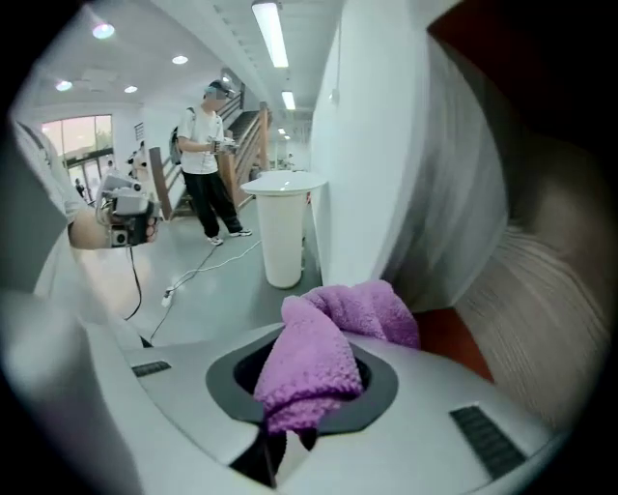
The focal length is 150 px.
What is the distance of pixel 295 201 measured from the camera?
2.475ft

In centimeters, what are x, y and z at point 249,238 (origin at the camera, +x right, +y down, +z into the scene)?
(-70.2, -8.2, 163.0)

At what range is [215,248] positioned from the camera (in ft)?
4.738

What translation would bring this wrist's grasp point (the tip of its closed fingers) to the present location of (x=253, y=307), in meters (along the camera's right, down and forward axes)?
(-0.377, 0.376, 0.810)

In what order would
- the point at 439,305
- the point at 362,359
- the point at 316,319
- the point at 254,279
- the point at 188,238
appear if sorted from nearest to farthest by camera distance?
the point at 362,359 → the point at 316,319 → the point at 439,305 → the point at 254,279 → the point at 188,238

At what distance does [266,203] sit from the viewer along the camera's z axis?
724 mm

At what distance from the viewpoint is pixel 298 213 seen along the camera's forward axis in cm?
81.2

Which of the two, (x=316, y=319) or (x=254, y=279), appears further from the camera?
(x=254, y=279)

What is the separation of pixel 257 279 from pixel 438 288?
118.2 cm

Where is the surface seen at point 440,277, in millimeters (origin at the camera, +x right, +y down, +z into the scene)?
(117, 29, 102)

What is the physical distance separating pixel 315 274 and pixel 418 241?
1.123m

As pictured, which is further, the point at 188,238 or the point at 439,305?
the point at 188,238

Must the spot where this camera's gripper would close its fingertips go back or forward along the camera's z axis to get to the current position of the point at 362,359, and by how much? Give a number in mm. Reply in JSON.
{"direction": "back", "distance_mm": 44}

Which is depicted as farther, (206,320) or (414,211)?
(206,320)

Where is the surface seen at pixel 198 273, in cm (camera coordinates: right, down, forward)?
(-102.5, 25.7, 114.0)

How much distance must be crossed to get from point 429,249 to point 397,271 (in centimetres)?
3.4

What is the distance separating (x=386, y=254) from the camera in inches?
3.41

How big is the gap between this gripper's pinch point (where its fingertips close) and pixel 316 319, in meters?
0.025

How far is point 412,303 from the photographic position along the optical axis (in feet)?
0.380

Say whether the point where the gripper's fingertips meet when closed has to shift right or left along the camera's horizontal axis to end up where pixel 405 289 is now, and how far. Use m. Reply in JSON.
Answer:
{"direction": "right", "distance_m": 0.088}

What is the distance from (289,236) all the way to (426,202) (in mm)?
803

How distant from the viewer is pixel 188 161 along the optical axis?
1.010m

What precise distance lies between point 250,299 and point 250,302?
0.080 ft

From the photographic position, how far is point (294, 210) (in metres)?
0.776

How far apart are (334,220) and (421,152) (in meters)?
0.767

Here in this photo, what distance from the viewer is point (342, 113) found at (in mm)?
625

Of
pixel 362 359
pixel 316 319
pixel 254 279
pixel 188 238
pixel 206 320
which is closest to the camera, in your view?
pixel 362 359
